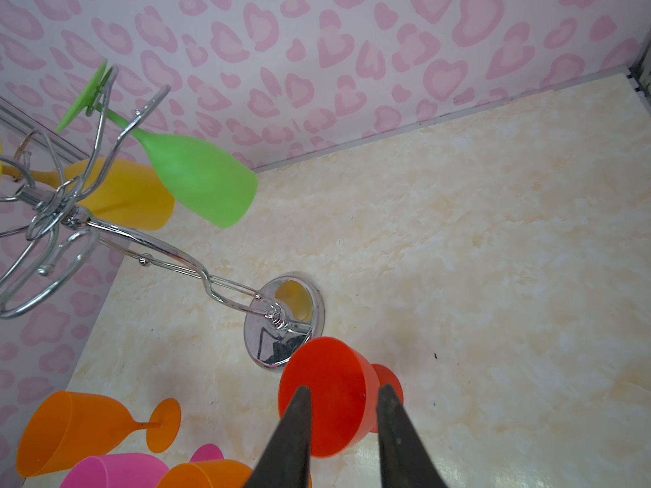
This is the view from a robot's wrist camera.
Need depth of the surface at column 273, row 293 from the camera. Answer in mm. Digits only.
479

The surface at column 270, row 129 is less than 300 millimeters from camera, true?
nope

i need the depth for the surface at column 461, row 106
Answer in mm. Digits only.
514

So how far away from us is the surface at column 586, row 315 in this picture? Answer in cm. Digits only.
29.7

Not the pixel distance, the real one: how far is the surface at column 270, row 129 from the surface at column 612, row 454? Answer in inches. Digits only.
27.4

